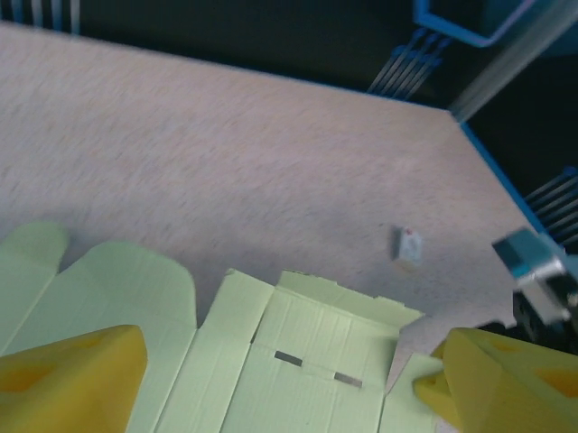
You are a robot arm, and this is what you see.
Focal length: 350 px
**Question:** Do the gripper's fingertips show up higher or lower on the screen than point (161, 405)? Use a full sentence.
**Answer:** The gripper's fingertips are higher in the image.

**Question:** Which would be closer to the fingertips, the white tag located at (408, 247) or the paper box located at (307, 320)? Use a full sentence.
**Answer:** From the fingertips, the nearer of the white tag located at (408, 247) and the paper box located at (307, 320) is the paper box.

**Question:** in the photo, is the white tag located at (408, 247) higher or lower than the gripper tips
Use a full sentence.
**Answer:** The white tag located at (408, 247) is higher in the photo.

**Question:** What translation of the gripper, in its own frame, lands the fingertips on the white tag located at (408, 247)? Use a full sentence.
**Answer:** The TCP reaches the white tag located at (408, 247) after a tool-frame translation of 0.144 m right, 0.164 m down and 0.312 m forward.

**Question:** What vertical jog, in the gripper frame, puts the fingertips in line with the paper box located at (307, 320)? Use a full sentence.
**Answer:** In the gripper's frame, the vertical correction needed to align with the paper box located at (307, 320) is 0.111 m down.

